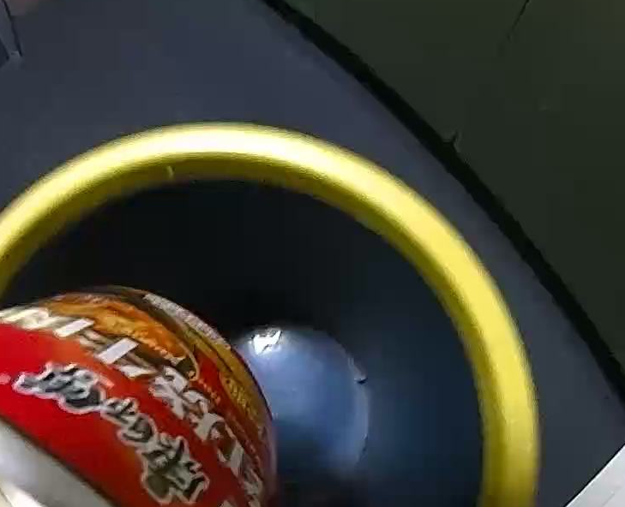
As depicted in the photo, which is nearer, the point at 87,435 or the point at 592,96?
the point at 87,435

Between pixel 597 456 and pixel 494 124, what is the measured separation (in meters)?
0.59

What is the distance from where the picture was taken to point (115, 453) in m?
0.06

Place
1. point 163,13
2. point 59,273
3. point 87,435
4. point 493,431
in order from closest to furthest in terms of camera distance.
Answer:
point 87,435
point 493,431
point 59,273
point 163,13

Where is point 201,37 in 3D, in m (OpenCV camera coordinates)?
(-0.208, -0.443, 0.984)

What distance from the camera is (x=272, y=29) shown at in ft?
3.23

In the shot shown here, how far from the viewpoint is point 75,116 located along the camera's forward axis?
0.95 meters

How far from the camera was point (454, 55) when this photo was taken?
0.60 meters

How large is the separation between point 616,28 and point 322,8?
1.750ft

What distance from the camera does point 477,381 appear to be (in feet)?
0.56

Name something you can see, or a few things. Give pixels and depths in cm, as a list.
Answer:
- empty red instant-noodle cup [135, 427]: 7.1 cm

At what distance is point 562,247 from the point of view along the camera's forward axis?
0.67 meters

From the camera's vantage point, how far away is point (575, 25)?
1.302 ft

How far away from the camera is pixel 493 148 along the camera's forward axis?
26.69 inches

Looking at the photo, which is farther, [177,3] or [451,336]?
[177,3]

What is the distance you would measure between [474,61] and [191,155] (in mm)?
495

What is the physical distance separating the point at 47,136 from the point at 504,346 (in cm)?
100.6

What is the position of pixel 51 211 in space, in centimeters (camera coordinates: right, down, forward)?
(-9.6, -1.9, 18.1)
